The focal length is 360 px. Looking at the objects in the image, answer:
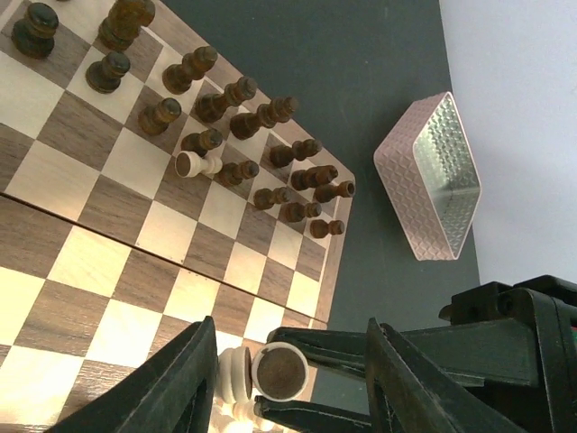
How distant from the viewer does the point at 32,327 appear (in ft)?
0.51

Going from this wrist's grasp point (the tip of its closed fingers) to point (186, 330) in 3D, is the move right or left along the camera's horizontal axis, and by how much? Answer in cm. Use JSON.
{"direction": "left", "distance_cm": 2.5}

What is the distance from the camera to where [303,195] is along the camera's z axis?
29.0 centimetres

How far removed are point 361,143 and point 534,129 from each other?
39.9 centimetres

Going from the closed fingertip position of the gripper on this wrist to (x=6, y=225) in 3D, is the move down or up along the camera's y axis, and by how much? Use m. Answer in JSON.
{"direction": "up", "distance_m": 0.030}

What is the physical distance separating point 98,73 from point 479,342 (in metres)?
0.20

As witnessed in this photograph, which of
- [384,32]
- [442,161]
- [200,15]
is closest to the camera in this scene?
[200,15]

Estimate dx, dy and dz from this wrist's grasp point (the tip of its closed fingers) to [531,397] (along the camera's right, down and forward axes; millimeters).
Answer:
(71, 20, 7)

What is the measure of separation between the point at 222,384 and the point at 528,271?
2.310 ft

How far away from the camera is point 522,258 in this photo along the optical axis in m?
0.64

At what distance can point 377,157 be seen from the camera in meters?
0.42

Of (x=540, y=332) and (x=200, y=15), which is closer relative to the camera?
(x=540, y=332)

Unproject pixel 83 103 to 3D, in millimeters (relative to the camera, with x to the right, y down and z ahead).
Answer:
(-105, -58, 177)

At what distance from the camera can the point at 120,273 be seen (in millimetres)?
184

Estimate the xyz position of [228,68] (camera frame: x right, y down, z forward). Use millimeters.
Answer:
(-43, -105, 247)

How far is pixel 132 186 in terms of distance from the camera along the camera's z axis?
19.2 centimetres

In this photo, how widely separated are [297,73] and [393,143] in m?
0.15

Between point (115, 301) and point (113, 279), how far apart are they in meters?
0.01

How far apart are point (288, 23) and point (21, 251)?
0.948ft

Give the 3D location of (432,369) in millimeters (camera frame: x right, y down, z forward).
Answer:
(26, 28, 65)

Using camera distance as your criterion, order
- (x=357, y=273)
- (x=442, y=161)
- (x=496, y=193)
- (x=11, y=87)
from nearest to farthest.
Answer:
(x=11, y=87) → (x=357, y=273) → (x=442, y=161) → (x=496, y=193)

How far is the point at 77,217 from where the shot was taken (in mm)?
171

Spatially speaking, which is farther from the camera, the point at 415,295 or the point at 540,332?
the point at 415,295

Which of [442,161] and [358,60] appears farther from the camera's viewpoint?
[442,161]

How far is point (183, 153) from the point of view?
20.4cm

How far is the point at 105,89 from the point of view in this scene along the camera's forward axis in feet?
0.60

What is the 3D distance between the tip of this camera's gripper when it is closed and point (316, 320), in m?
0.20
